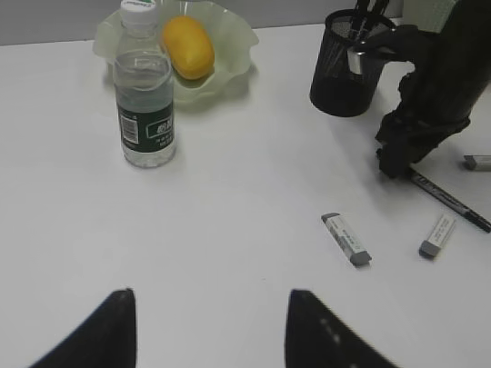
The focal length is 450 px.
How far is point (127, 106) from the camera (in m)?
0.430
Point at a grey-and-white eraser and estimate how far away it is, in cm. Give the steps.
Position in the image: (336, 224)
Edge pixels: (328, 213), (364, 264)
Span in the image = sqrt((364 - 328)**2 + (264 - 213)**2) = 62 px
Physical span ~ 6.1 cm
Depth = focal length * physical span / span in the image = 450 * 6.1 / 62 = 44.3 cm
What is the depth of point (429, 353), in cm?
35.8
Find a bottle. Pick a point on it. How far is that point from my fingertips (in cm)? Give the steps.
Where the fingertips would meet: pixel (208, 321), depth ~ 12.0 cm
Bottle: pixel (142, 70), depth ~ 40.8 cm
Forward = object depth - fingertip depth = 40.8 - 12.0 = 28.8 cm
Right of the fingertips ~ -5.5 cm
Down from the fingertips ~ -15.3 cm
Total distance = sqrt(forward**2 + right**2 + down**2) = sqrt(28.8**2 + (-5.5)**2 + (-15.3)**2) = 33.1 cm
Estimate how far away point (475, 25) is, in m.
0.340
